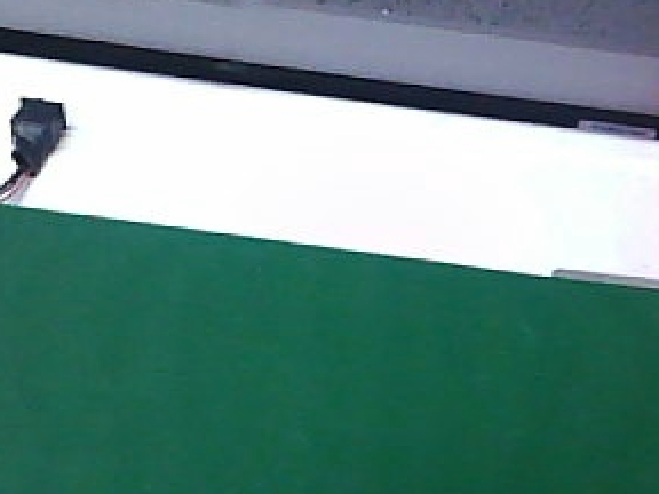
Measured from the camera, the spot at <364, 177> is 533 millimeters away.
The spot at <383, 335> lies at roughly 371 millimeters from the camera.
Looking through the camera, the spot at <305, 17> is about 548 millimeters away.
